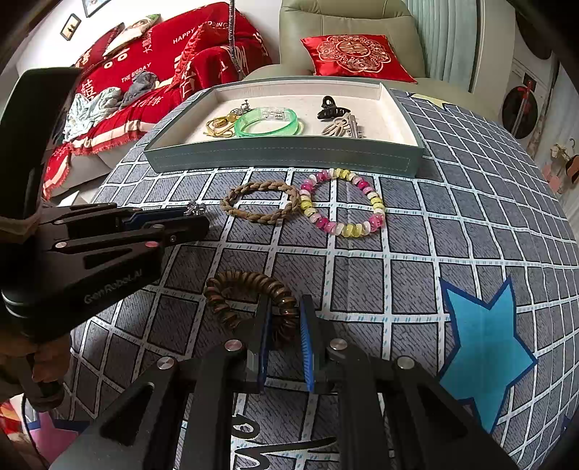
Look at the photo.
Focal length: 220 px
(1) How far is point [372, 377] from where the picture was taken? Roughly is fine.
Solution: Close to 6 centimetres.
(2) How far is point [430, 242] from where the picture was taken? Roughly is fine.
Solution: Close to 14 centimetres.
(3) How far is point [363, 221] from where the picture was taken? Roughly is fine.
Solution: Close to 16 centimetres.
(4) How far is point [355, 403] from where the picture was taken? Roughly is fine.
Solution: Close to 5 centimetres.
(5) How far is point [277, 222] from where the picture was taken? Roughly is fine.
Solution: Close to 17 centimetres.
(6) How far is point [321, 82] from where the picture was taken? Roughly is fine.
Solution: Close to 28 centimetres.
